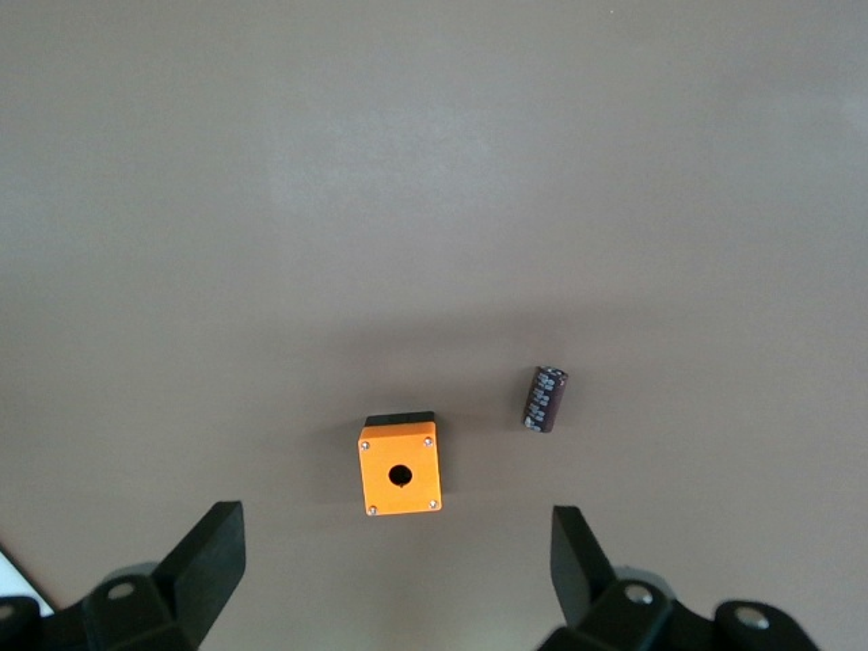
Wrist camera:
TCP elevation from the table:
368 mm
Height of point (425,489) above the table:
61 mm
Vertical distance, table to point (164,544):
0 mm
